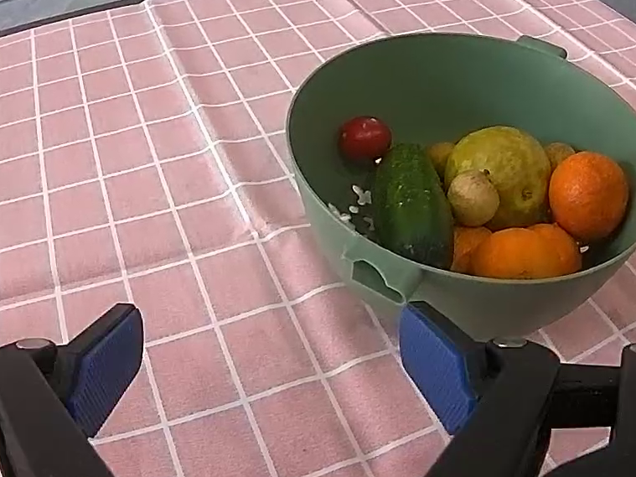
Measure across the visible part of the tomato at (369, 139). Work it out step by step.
Physical span: about 3.1 cm
Edges: (338, 139), (391, 139)
Span in pixels = 391 - 338 = 53 px
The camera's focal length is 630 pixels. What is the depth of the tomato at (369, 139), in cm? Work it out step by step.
Depth = focal length * physical span / span in pixels = 630 * 3.1 / 53 = 36.8 cm
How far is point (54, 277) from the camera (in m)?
0.334
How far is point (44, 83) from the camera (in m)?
0.495
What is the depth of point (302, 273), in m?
0.330
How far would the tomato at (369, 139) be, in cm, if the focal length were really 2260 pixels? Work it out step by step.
Depth = focal length * physical span / span in pixels = 2260 * 3.1 / 53 = 132.2 cm
